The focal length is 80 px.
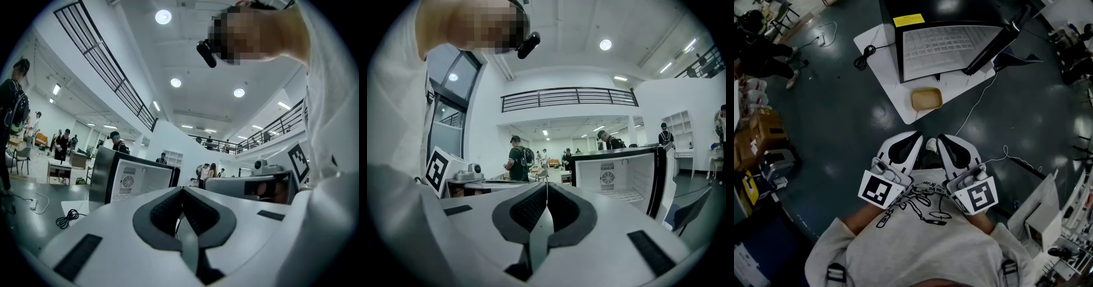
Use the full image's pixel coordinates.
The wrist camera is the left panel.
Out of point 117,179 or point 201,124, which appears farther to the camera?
point 201,124

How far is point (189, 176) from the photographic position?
12.486 feet

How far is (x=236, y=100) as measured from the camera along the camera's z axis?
3817 mm

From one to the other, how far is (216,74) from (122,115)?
421.4 cm

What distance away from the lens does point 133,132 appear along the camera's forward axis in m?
3.886

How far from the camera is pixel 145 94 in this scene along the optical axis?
3.569 m

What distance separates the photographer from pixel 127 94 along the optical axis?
2568 mm

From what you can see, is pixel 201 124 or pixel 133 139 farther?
pixel 201 124

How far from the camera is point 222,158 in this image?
197.31 inches

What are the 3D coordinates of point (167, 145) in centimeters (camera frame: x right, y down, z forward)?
(-74.9, 2.0, 433.9)

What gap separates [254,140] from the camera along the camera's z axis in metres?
3.856

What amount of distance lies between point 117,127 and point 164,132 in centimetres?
250.4

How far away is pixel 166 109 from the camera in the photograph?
5.213 meters

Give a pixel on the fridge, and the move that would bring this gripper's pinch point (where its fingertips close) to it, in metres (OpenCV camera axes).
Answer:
[132,180], offset (-0.348, 0.190, 0.404)

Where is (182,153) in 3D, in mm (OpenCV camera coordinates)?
(35, 415, 4230)

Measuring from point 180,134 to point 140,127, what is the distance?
6.864 feet

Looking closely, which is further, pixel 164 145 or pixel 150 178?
pixel 164 145

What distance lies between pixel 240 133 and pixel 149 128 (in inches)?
254.04
